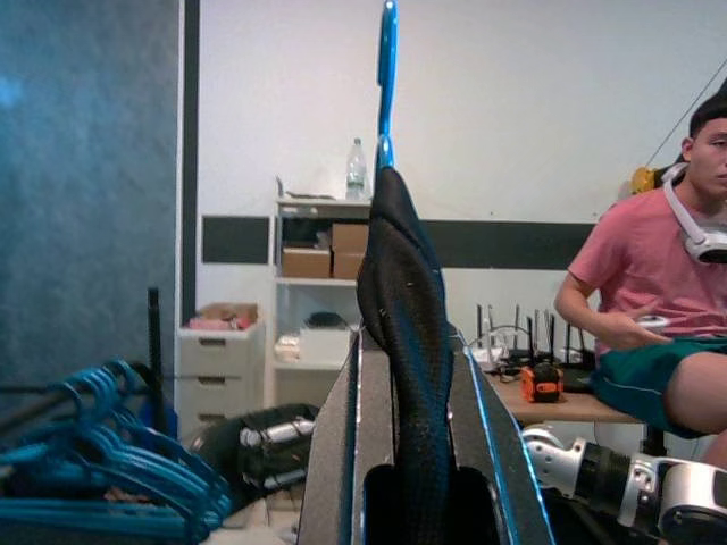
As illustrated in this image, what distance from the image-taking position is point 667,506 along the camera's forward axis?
365mm

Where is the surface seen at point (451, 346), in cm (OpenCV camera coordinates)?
(1.5, 1.3, 8.2)

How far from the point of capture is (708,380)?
36.53 inches

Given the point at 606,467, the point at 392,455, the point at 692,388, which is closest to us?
the point at 392,455

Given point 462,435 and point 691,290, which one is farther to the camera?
point 691,290

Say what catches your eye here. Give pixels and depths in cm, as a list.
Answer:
- seated person (653, 307): 111.7 cm

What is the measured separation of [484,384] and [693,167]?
4.092 ft

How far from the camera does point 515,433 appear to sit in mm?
71

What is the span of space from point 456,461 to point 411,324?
25mm

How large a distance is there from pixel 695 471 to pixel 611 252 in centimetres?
89.5

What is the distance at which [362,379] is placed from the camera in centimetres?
7.7

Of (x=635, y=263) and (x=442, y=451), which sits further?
(x=635, y=263)

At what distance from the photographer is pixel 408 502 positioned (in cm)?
6.5

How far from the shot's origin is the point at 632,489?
0.39 m

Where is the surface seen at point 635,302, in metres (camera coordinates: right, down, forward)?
(0.676, 0.074, 1.159)

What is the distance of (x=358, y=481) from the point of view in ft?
0.21

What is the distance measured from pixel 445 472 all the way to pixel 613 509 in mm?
420

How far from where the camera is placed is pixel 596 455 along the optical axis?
1.345 feet
